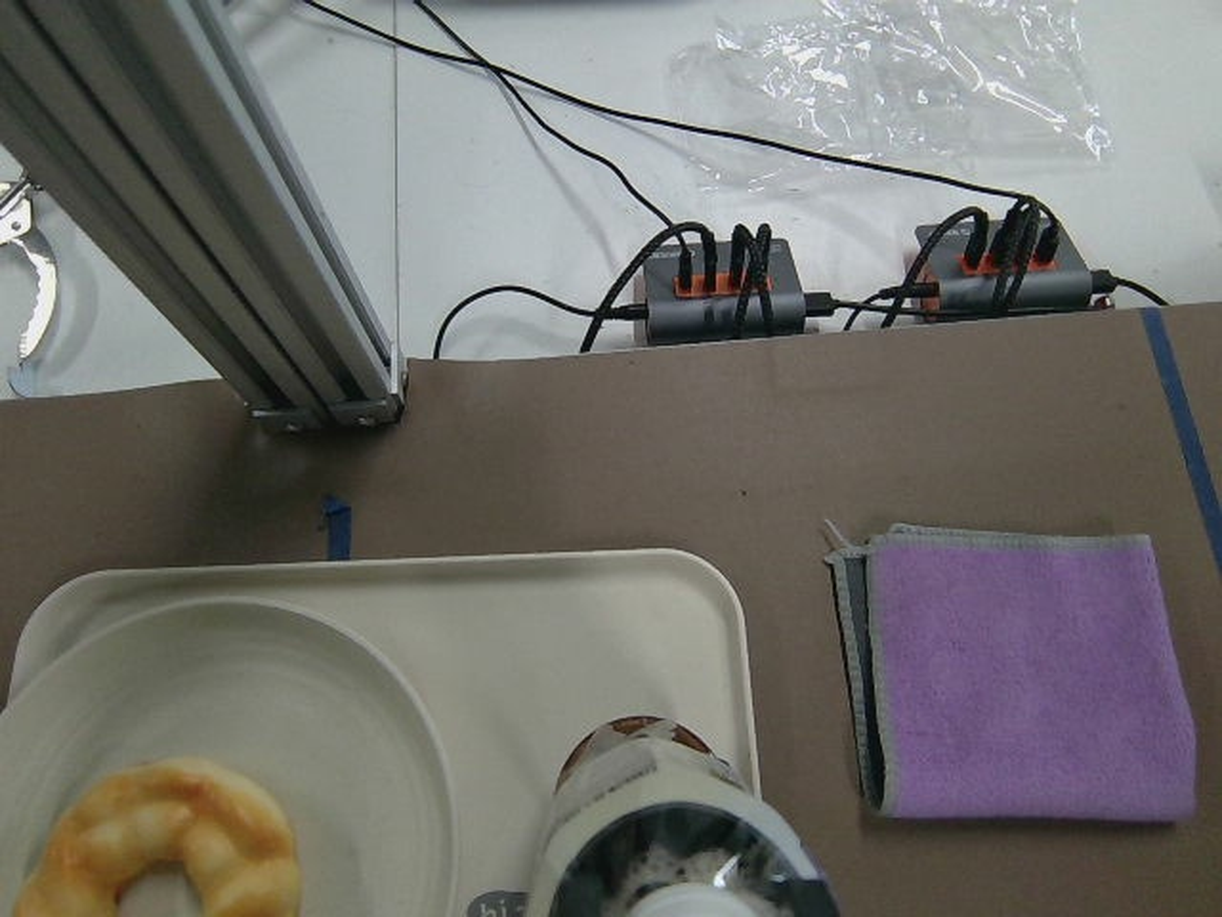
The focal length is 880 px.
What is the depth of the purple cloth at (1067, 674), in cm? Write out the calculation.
Actual span ~ 12.3 cm
Edge pixels: (873, 674), (1179, 674)
Span in pixels = 1179 - 873 = 306 px
Depth = focal length * actual span / span in pixels = 880 * 12.3 / 306 = 35.4 cm
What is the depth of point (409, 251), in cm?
57.4
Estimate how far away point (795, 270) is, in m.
0.535
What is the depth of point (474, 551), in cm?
39.6
